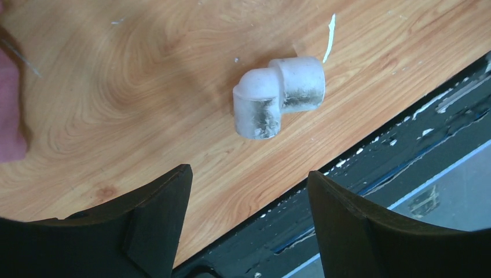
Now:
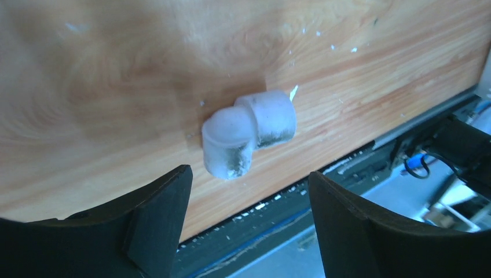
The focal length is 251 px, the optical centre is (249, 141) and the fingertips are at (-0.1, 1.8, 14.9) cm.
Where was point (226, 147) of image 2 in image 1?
[252, 99]
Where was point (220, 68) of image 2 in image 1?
[241, 21]
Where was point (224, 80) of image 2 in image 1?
[249, 31]
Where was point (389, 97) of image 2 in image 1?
out of view
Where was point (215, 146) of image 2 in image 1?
[242, 100]
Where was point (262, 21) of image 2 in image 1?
out of view
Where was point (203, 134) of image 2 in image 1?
[233, 91]
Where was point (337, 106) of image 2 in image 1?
[401, 25]
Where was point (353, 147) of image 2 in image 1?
[450, 74]
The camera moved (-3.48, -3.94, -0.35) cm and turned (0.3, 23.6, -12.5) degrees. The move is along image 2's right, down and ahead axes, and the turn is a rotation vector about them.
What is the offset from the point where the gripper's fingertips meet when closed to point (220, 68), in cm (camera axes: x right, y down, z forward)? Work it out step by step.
Match in image 1: (241, 21)
Lens distortion: small
With the camera's turn undone = (241, 21) rotated by (-0.3, -23.6, 12.5) degrees = (161, 2)
Disparity in y = 2 - 68 = -66 px
Pixels from centre = 2 - 141 = -139 px
Depth = (focal length * move down - pixels from centre * move ahead) / disparity = (251 * (-3.94) - (-139) * (-0.35)) / (-66) = (-988.94 - 48.65) / (-66) = -1037.59 / (-66) = 15.7 cm
Right of the camera = (x - centre x) * depth / focal length = (220 - 249) * 15.7 / 251 = -1.8 cm
Down from the camera = (y - centre y) * depth / focal length = (68 - 141) * 15.7 / 251 = -4.6 cm
Offset = (right, down, depth) - fingertips = (-1.8, -4.6, 15.7) - (-0.1, 1.8, 14.9) = (-1.7, -6.4, 0.8) cm
Between the fingers? no
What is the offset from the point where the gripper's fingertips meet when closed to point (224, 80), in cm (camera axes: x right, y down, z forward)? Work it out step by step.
Match in image 1: (249, 31)
Lens distortion: small
With the camera's turn undone = (249, 31) rotated by (-0.3, -23.6, 12.5) degrees = (167, 16)
Disparity in y = 16 - 80 = -64 px
Pixels from centre = 16 - 141 = -125 px
Depth = (focal length * move down - pixels from centre * move ahead) / disparity = (251 * (-3.94) - (-125) * (-0.35)) / (-64) = (-988.94 - 43.75) / (-64) = -1032.69 / (-64) = 16.1 cm
Right of the camera = (x - centre x) * depth / focal length = (224 - 249) * 16.1 / 251 = -1.6 cm
Down from the camera = (y - centre y) * depth / focal length = (80 - 141) * 16.1 / 251 = -3.9 cm
Offset = (right, down, depth) - fingertips = (-1.6, -3.9, 16.1) - (-0.1, 1.8, 14.9) = (-1.5, -5.7, 1.2) cm
Between the fingers? no
